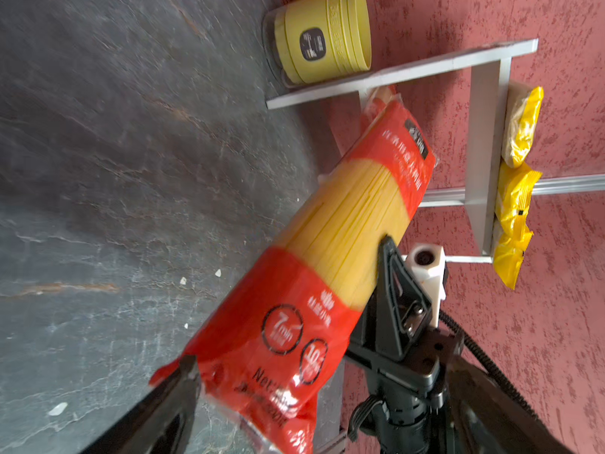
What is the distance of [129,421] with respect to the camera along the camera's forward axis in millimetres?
70

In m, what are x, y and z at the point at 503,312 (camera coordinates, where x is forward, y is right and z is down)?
(0.697, 0.585, 0.234)

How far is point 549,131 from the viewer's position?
1.995 ft

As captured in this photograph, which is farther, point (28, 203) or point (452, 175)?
point (452, 175)

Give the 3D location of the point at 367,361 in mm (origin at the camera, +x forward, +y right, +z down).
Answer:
(207, 54, 104)

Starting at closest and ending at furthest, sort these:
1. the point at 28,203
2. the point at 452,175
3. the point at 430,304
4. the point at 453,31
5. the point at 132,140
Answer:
the point at 28,203 < the point at 430,304 < the point at 132,140 < the point at 453,31 < the point at 452,175

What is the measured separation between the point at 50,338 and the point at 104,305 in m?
0.033

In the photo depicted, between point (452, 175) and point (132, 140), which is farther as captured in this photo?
point (452, 175)

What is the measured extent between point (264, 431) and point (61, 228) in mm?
185

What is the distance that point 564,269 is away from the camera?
2.217ft

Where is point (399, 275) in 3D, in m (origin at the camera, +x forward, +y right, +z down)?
(0.200, 0.079, 0.036)

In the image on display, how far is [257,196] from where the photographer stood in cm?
39.2

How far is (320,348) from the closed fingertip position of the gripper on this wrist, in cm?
3.9

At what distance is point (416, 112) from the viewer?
2.106 feet

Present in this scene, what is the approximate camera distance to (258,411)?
0.378 feet

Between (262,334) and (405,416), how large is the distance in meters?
0.170

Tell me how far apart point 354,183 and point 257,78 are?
1.007 ft

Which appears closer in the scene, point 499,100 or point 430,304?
point 430,304

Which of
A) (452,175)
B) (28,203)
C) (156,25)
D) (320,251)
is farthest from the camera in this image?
(452,175)

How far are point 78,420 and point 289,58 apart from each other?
0.455 meters

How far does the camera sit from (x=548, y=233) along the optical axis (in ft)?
2.382

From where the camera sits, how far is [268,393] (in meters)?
0.115

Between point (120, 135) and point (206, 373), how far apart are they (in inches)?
7.96

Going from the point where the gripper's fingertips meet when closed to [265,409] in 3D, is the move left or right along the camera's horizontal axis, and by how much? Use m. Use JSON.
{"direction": "left", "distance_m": 0.023}

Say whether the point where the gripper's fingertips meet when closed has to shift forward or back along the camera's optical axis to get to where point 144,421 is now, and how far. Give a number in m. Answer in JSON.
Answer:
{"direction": "back", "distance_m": 0.024}

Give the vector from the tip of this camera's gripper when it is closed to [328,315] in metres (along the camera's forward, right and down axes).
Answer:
(0.043, 0.007, -0.006)

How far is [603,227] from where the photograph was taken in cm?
67.5
